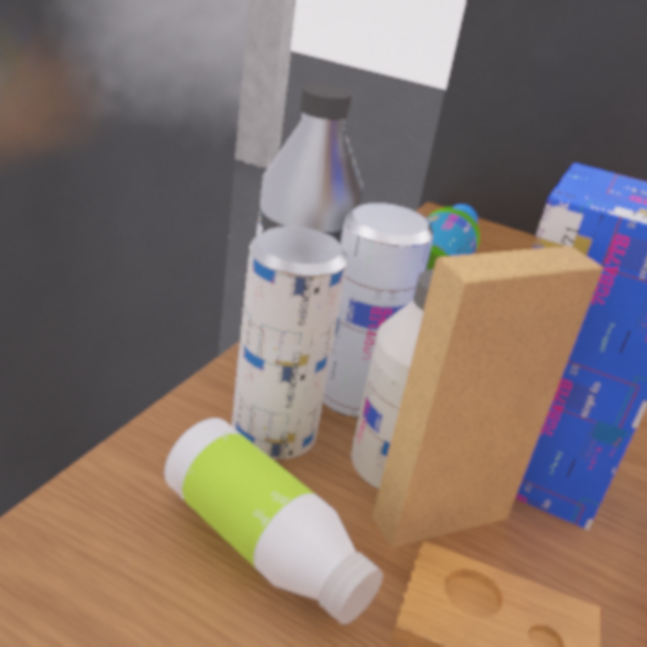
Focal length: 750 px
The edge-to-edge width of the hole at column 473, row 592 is 0.029 m.
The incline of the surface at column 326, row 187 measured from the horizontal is 63 deg.
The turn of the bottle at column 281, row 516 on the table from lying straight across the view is 43 deg.
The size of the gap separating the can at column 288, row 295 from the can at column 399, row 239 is 0.020 m.
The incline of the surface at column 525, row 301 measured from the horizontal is 90 deg.
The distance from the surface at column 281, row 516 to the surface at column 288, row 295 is 0.111 m.
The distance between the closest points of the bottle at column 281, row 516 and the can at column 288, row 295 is 0.016 m.
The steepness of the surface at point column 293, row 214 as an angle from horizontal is 90 deg.
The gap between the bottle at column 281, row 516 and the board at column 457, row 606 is 0.014 m.
